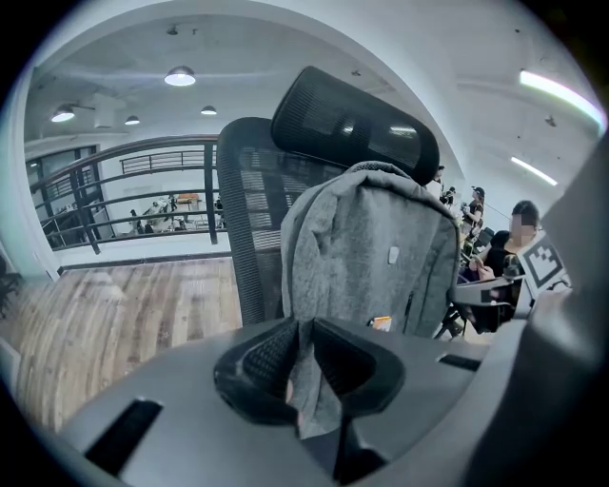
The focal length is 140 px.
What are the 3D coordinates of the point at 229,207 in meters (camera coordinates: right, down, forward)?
(-0.102, -0.051, 0.181)

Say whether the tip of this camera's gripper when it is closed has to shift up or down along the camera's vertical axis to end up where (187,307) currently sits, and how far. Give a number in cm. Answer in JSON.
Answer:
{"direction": "down", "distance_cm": 34.4}

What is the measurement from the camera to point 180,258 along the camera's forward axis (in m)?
0.997

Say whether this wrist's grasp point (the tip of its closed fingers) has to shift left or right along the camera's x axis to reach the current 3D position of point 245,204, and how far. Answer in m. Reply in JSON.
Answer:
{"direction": "left", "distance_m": 0.089}

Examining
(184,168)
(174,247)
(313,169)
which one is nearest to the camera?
(313,169)

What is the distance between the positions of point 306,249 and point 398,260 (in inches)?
5.20

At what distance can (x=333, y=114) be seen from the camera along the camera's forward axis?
172 millimetres

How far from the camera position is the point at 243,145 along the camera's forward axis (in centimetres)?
18.1

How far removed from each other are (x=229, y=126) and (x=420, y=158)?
37.0 cm

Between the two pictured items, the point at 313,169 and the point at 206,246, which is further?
the point at 206,246

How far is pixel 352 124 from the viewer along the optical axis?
18.8 centimetres

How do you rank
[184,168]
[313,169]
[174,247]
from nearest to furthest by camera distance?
[313,169]
[184,168]
[174,247]

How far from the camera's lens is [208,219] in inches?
41.07

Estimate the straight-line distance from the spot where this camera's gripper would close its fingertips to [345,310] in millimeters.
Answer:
55

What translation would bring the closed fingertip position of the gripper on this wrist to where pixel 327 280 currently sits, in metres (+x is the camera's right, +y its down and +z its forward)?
(0.015, -0.019, 0.026)

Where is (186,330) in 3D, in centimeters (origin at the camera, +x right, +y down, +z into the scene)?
(-65.9, 48.2, 60.4)

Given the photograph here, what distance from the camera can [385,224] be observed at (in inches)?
5.94

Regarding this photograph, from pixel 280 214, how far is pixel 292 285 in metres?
0.129

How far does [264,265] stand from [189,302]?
94.8cm

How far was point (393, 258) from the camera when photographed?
16.0cm

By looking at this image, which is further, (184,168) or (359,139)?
(184,168)

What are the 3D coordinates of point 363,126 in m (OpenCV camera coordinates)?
(0.102, -0.204, 0.193)

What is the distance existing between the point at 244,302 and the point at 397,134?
40.1cm

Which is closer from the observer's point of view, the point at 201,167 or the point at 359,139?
the point at 359,139

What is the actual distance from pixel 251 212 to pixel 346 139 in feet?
0.634

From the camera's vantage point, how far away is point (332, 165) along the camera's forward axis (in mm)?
235

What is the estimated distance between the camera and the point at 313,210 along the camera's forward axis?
0.375ft
